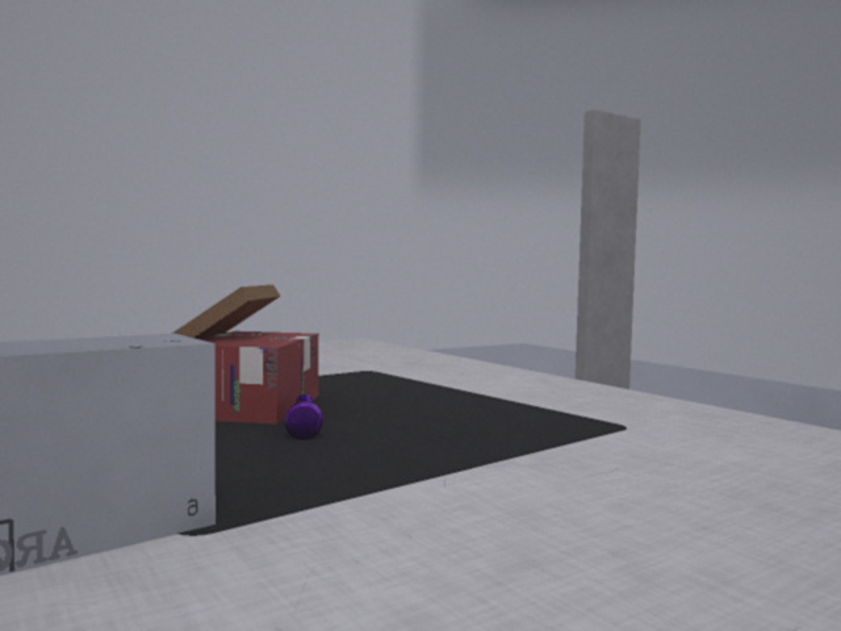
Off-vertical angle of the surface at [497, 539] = 90°
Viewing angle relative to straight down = 86°
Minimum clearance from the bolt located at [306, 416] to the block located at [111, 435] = 104 mm
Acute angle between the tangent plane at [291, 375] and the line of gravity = 0°
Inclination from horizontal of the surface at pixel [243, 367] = 90°
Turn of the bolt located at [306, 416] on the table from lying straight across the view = 81°
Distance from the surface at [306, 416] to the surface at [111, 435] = 171 mm
